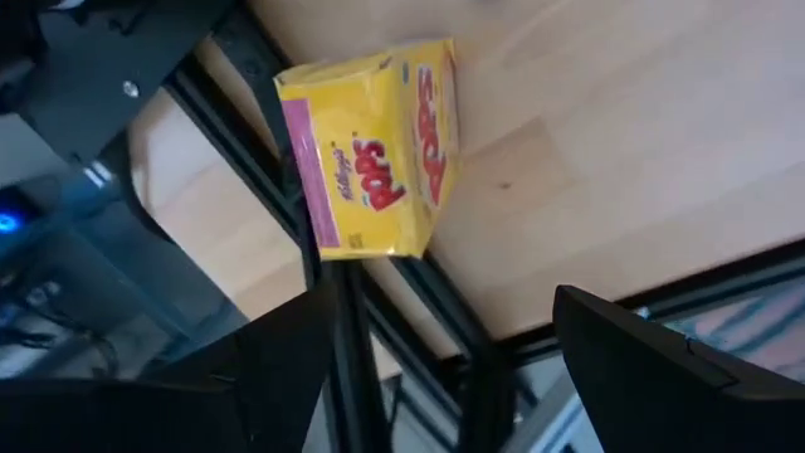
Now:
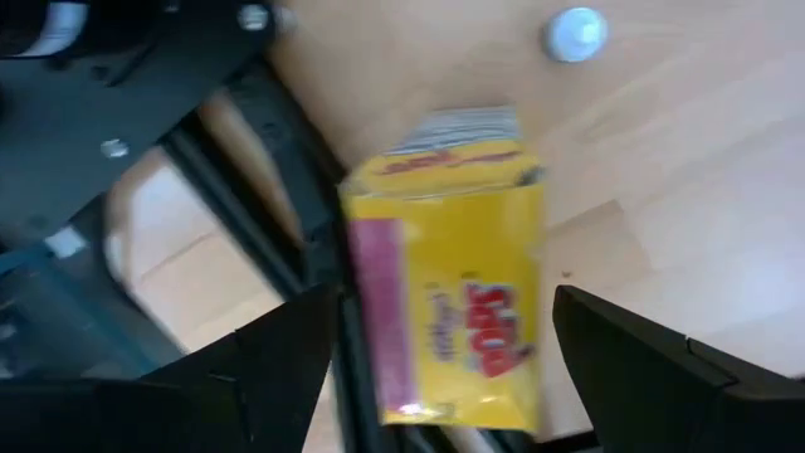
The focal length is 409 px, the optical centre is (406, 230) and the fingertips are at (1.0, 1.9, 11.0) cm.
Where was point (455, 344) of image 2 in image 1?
[352, 187]
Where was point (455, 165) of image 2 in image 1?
[347, 62]
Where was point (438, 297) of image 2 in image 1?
[337, 152]
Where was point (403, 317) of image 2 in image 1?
[318, 170]
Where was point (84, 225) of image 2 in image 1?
[114, 160]
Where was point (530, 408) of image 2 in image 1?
[409, 237]
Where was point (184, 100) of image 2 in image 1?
[179, 43]
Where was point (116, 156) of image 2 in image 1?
[134, 95]
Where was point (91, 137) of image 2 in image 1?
[111, 80]
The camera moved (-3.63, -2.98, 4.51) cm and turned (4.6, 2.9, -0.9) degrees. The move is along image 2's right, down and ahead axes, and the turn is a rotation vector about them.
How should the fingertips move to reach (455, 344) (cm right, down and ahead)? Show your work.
Match in image 1: (352, 187)
Lens distortion: small
Corrected for the turn = (352, 187) rotated by (-4.6, -2.9, 0.9) degrees = (332, 219)
Shift in y = 219 - 344 = -125 px
Pixels from centre = 219 - 230 = -11 px
Depth = (focal length * move down - pixels from centre * move ahead) / shift = (409 * (-2.98) - (-11) * 4.51) / (-125) = (-1218.82 - (-49.61)) / (-125) = -1169.21 / (-125) = 9.4 cm
Right of the camera = (x - centre x) * depth / focal length = (455 - 406) * 9.4 / 409 = 1.1 cm
Down from the camera = (y - centre y) * depth / focal length = (344 - 230) * 9.4 / 409 = 2.6 cm
Offset = (right, down, depth) - fingertips = (1.1, 2.6, 9.4) - (1.0, 1.9, 11.0) = (0.1, 0.7, -1.6) cm
Would the fingertips close on that exact spot? yes
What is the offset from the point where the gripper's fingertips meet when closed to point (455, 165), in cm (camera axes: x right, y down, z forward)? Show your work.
Match in image 1: (347, 62)
Lens distortion: small
Corrected for the turn = (347, 62) rotated by (-4.6, -2.9, 0.9) degrees = (330, 97)
Shift in x = 330 - 455 = -125 px
Pixels from centre = 330 - 406 = -76 px
Depth = (focal length * move right - pixels from centre * move ahead) / shift = (409 * (-3.63) - (-76) * 4.51) / (-125) = (-1484.67 - (-342.76)) / (-125) = -1141.91 / (-125) = 9.1 cm
Right of the camera = (x - centre x) * depth / focal length = (455 - 406) * 9.1 / 409 = 1.1 cm
Down from the camera = (y - centre y) * depth / focal length = (165 - 230) * 9.1 / 409 = -1.4 cm
Offset = (right, down, depth) - fingertips = (1.1, -1.4, 9.1) - (1.0, 1.9, 11.0) = (0.1, -3.3, -1.9) cm
Would the fingertips close on that exact spot? no
